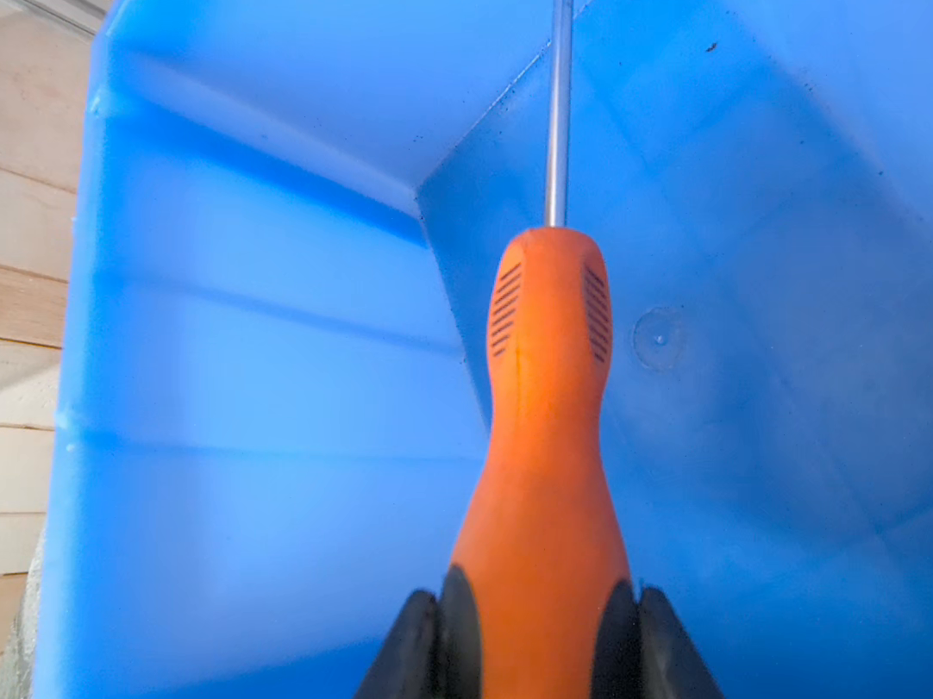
how far till the fingertips are even with the blue bin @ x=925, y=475
(in cm)

2.2

Give me the side offset to the blue bin, measured from the fingertips. (in cm)

right 7.7

Vertically, in the gripper's view, how far is the blue bin from the jaws' center line, in cm?

up 0.7

